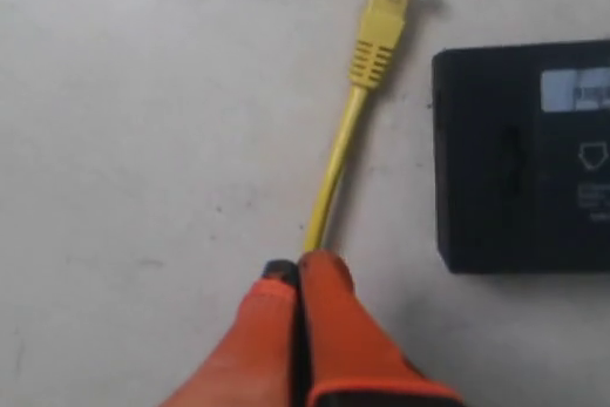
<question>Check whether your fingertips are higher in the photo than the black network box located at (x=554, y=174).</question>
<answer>no</answer>
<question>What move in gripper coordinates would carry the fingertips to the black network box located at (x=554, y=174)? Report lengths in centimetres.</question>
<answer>right 5.8 cm, up 2.2 cm, forward 2.1 cm</answer>
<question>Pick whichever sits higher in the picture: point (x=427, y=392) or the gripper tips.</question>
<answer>the gripper tips</answer>
